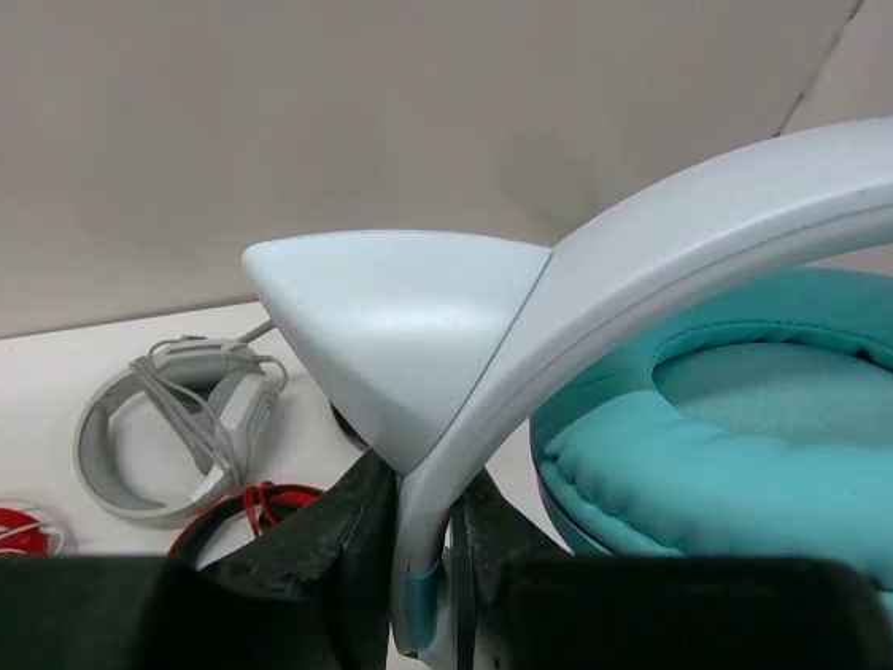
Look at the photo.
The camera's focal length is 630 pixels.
In this picture, the white pointed ear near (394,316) is positioned, with respect to the headphones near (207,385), to the right.
Relative to the white pointed ear, the headphones in camera depth is farther.
